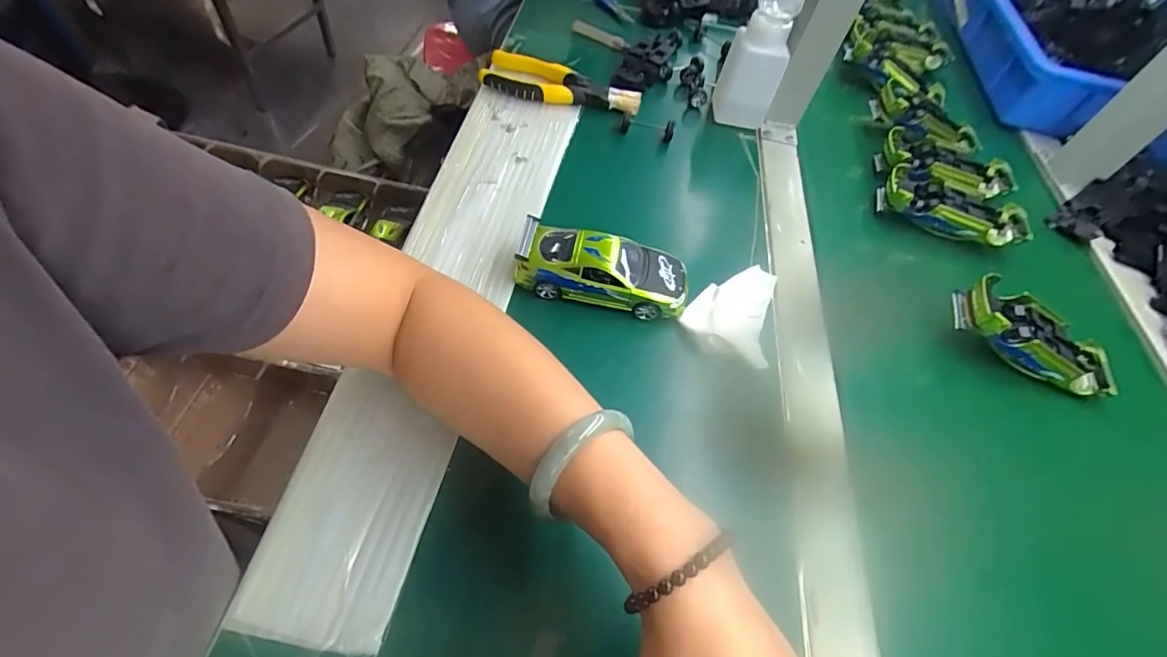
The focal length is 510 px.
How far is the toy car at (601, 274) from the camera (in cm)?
39.1
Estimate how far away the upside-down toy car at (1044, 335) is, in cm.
41.5
